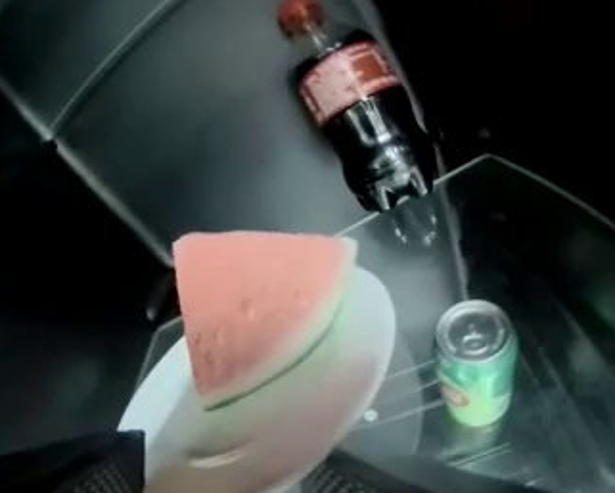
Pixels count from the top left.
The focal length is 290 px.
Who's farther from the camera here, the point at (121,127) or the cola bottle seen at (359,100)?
the point at (121,127)
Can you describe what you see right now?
I see a slice of watermelon on a white plate, with a dark soda bottle with a red cap and a green drink can on a clear surface nearby, in dark surroundings.
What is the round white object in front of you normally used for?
It is a plate, normally used for holding and serving food.
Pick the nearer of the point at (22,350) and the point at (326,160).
the point at (22,350)
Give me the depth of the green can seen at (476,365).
approximately 19.1 cm
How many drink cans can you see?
I can see one drink can.
